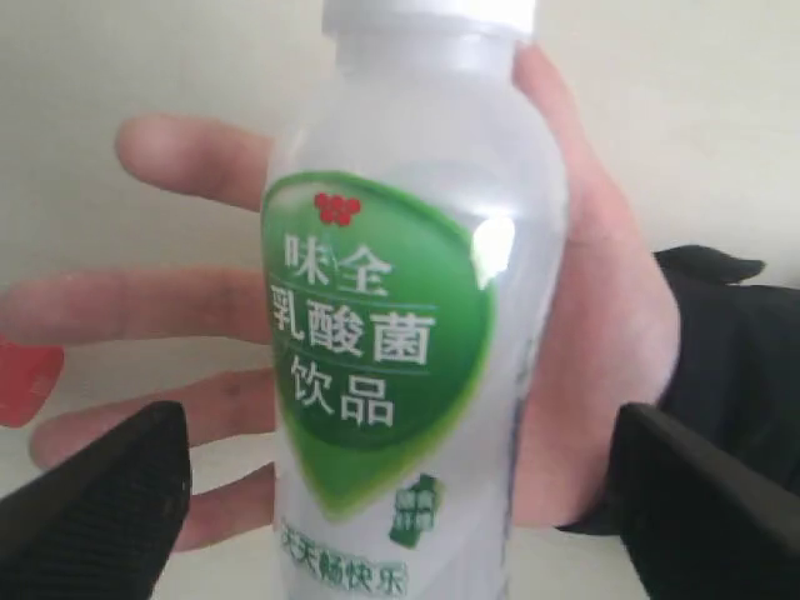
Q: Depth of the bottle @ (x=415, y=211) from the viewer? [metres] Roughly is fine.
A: The bottle @ (x=415, y=211) lies at roughly 0.10m from the camera.
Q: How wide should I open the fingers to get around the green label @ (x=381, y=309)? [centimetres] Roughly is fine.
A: Measured across, the green label @ (x=381, y=309) comes to 4cm.
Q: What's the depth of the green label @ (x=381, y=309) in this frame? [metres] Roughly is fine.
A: In camera coordinates, the green label @ (x=381, y=309) has a depth of 0.10m.
